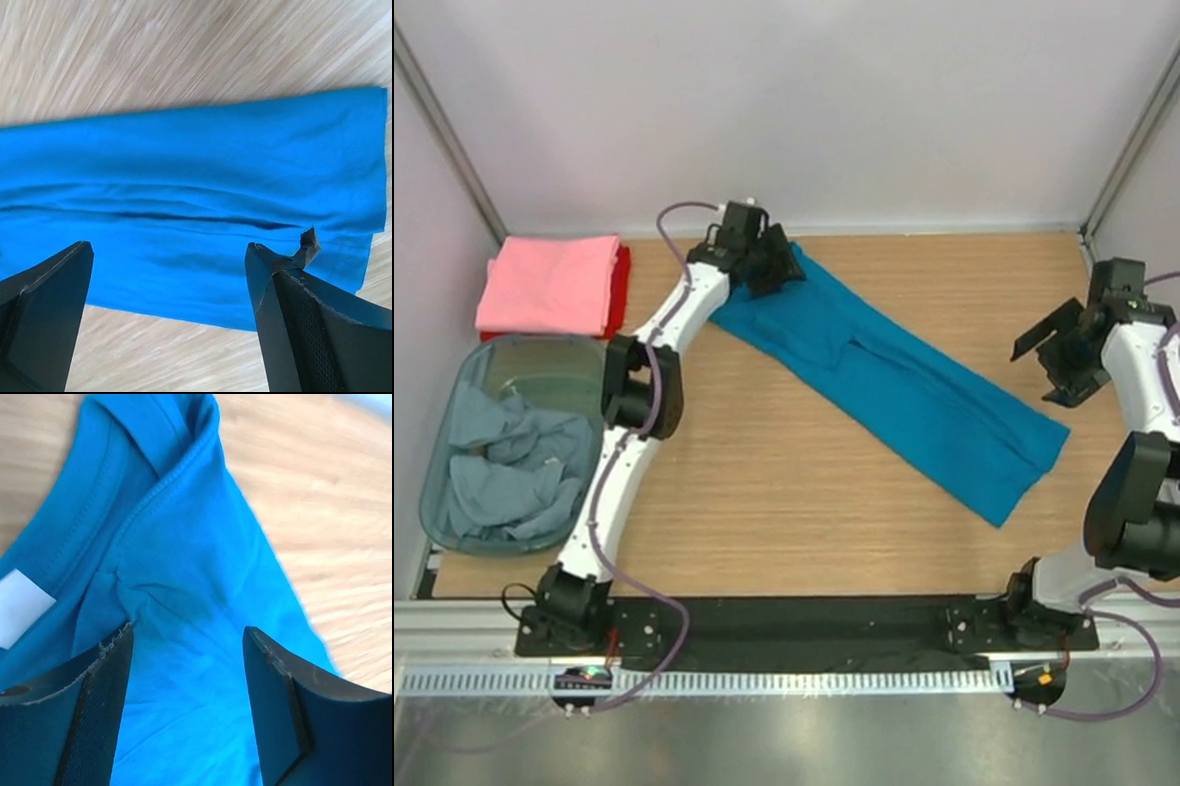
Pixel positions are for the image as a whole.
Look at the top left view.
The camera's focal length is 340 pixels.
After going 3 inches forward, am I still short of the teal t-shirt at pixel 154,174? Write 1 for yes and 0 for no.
1
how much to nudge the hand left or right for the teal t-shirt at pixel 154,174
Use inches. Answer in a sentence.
To line the gripper up with the teal t-shirt at pixel 154,174, it needs to move 0.5 inches left.
